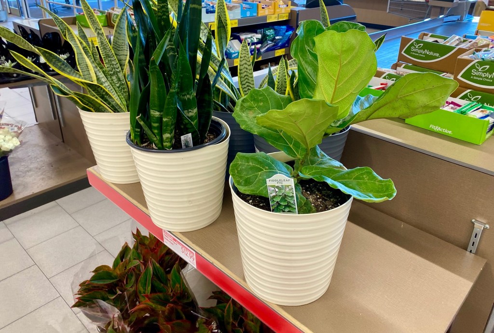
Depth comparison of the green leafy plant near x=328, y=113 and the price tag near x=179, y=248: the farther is the price tag.
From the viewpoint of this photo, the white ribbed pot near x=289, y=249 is seventy-four centimetres away.
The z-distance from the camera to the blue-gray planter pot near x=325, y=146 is ninety-two centimetres.
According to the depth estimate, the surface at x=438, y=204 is one hundred nine centimetres from the camera.
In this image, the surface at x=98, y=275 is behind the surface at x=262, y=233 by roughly forty-six centimetres.
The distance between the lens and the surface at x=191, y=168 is eighty-nine centimetres.
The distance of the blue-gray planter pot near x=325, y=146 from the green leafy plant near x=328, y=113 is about twenty-six centimetres.
